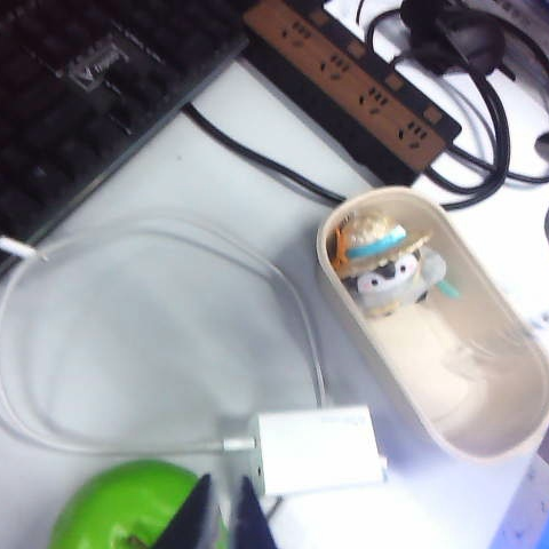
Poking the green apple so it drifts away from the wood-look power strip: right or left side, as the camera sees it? right
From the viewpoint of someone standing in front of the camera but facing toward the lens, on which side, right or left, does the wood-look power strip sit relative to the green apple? left
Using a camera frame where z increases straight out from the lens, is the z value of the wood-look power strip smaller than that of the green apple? no
